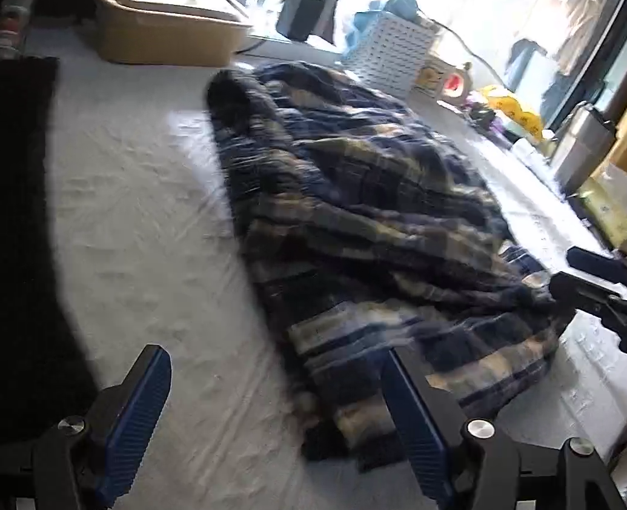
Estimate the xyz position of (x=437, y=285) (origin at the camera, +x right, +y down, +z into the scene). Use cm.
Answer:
(6.5, 1.6, 18.8)

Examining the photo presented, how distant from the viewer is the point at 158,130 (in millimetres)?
229

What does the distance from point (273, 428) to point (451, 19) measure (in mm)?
2487

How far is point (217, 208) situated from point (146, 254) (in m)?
0.054

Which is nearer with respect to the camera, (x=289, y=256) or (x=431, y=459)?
(x=431, y=459)

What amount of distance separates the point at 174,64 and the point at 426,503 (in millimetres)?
391

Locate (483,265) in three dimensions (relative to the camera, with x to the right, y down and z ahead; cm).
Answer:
(10.0, 0.6, 20.3)

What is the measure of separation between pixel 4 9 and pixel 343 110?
0.962 feet

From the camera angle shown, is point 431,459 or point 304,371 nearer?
point 431,459

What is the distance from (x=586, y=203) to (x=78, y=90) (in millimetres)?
698

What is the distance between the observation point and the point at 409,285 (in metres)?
0.181

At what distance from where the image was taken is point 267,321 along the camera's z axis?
6.55 inches

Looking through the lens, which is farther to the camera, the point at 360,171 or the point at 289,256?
the point at 360,171

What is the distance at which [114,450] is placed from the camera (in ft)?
0.210

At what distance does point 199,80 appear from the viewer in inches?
12.02

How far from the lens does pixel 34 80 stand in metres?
0.165

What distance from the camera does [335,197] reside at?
0.167 m

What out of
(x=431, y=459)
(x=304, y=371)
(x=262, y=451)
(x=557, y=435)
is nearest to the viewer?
(x=431, y=459)

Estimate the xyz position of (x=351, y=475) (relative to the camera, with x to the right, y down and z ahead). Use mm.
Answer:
(17, 89, 132)

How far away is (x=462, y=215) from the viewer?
24.8cm

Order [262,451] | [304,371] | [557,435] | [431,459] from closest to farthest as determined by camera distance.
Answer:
1. [431,459]
2. [262,451]
3. [304,371]
4. [557,435]

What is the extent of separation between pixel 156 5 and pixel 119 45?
0.165 feet

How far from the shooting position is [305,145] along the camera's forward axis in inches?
7.24
